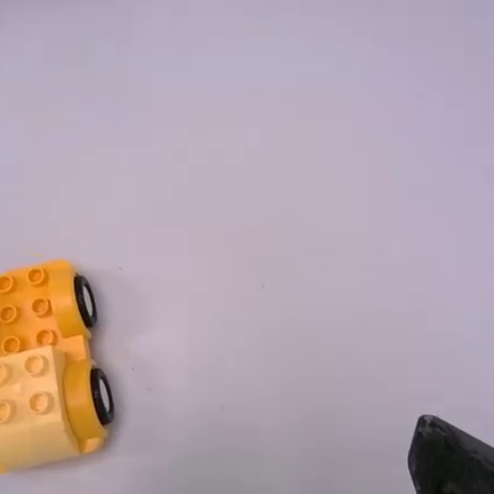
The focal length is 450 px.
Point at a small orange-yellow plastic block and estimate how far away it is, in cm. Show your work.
Position in the image: (30, 429)
Edge pixels: (20, 352), (37, 464)
Size in the image = sqrt((37 - 20)^2 + (464 - 352)^2) = 113 px
Physical size ≈ 4.8 cm
Depth = focal length * physical size / size in the image = 450 * 4.8 / 113 = 19.1 cm
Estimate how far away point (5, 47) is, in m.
0.298
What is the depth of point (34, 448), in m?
0.186
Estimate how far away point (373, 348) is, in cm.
22.5
